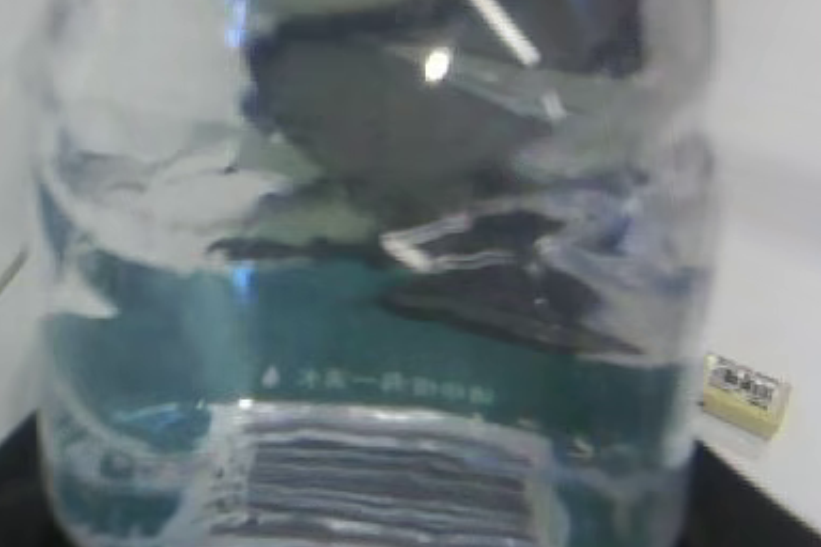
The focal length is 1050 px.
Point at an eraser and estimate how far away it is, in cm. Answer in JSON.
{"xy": [745, 394], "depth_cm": 40.6}
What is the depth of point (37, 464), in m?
0.09
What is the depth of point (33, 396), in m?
0.41
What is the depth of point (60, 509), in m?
0.09
